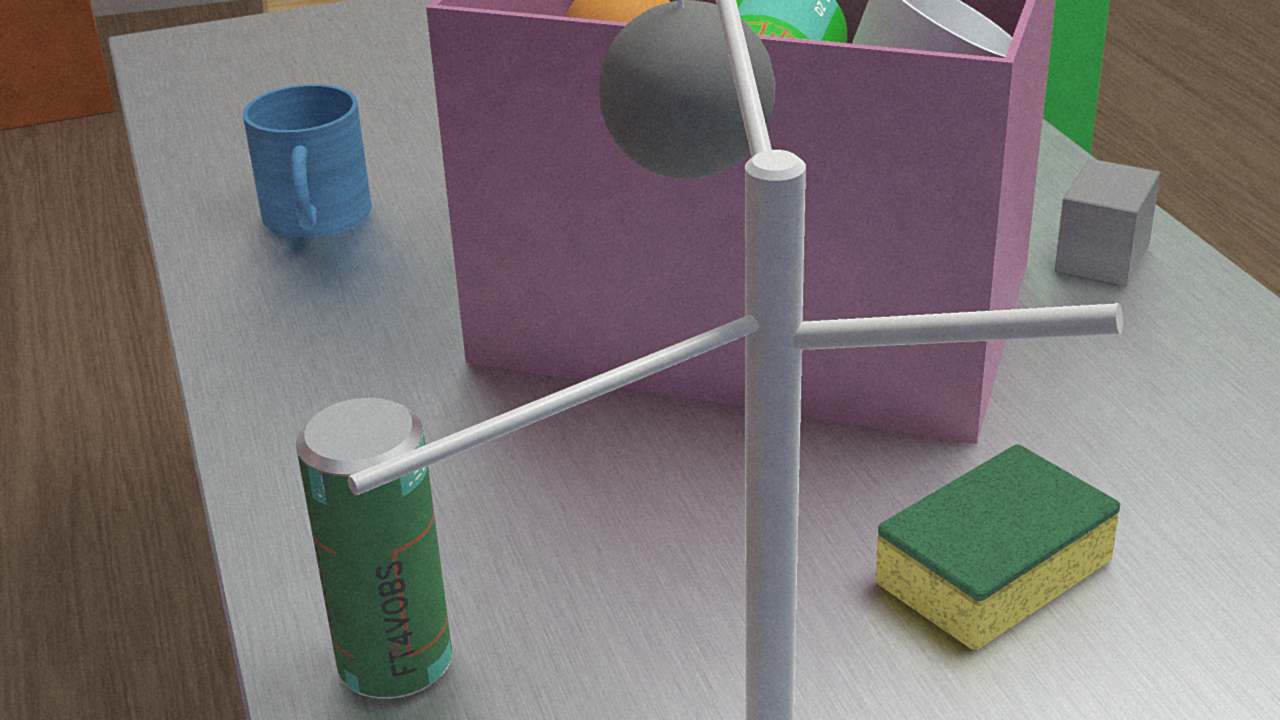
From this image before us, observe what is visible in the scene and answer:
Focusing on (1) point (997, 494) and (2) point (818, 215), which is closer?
(1) point (997, 494)

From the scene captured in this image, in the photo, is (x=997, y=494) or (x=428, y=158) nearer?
(x=997, y=494)

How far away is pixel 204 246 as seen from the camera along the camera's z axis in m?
1.110

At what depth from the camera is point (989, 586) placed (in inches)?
29.35

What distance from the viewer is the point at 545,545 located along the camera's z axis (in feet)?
2.747

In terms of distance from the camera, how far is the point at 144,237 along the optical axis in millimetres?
2469

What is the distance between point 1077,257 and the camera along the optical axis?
103.0 cm

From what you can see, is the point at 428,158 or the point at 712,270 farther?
the point at 428,158

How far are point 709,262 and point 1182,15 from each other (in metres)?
2.422

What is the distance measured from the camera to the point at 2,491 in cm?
195.8

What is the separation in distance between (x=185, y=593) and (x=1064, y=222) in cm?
112.7

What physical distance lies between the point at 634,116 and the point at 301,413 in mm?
404

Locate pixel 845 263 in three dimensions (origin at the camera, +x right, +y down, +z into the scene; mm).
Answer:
(106, -50, 862)

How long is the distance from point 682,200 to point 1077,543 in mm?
266

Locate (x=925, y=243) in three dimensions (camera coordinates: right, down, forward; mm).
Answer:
(144, -59, 841)

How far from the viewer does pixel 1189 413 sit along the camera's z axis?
2.993 ft

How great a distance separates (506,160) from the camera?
35.24 inches
